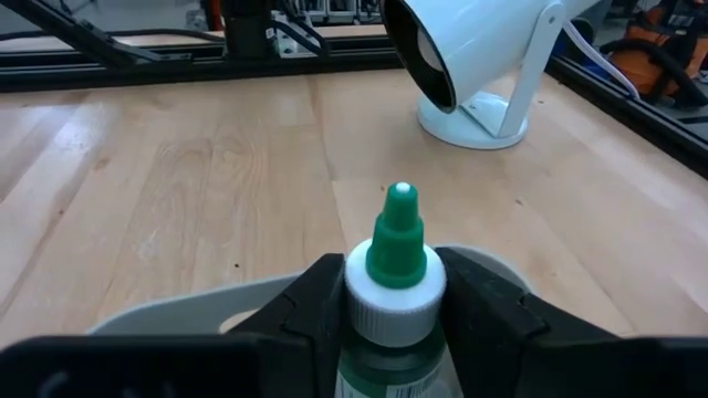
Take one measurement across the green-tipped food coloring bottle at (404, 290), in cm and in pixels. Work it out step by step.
True size ≈ 2.3 cm
Endpoints: (347, 290), (444, 290)
Apparent size = 444 - 347 = 97 px
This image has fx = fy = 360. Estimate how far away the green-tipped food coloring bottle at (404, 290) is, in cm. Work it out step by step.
Depth = focal length · true size / apparent size = 360 · 2.3 / 97 = 8.5 cm
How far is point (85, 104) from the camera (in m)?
0.289
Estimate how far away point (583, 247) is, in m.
0.205
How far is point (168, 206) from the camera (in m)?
0.215
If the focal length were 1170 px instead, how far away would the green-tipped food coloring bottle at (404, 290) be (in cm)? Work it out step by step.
Depth = focal length · true size / apparent size = 1170 · 2.3 / 97 = 27.7 cm
